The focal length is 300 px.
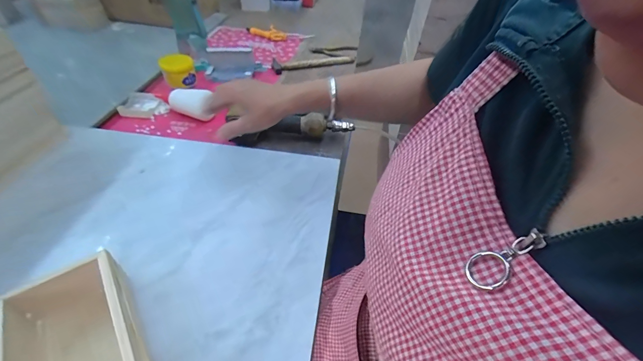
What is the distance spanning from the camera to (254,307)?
36.4cm

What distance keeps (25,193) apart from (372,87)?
551 millimetres

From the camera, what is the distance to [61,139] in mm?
546

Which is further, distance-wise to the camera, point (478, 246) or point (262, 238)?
point (262, 238)

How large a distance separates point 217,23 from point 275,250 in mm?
979

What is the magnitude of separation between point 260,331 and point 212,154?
32.9 centimetres

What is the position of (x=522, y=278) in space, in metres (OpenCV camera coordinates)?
(0.092, 0.045, 0.136)

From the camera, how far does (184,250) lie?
419 millimetres

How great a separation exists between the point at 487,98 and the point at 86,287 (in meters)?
0.45

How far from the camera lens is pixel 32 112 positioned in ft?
1.67

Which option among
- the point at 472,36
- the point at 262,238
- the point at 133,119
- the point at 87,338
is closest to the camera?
the point at 472,36

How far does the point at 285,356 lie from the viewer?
330mm

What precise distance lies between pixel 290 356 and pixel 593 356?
292 mm

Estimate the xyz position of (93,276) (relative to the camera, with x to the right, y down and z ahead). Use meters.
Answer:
(-0.272, 0.114, 0.356)

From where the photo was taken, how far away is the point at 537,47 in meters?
0.14

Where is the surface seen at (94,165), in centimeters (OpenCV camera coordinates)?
(-39.0, -2.5, 51.4)

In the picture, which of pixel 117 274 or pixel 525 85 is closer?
pixel 525 85

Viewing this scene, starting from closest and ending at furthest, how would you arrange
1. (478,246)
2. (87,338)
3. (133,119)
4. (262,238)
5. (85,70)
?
(478,246), (87,338), (262,238), (133,119), (85,70)

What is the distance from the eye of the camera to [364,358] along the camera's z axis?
1.021 ft

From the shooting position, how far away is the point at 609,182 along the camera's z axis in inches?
4.69

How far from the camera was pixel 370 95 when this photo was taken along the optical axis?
42.7 centimetres

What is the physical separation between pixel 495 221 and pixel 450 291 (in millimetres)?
44

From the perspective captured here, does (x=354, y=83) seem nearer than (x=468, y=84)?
No
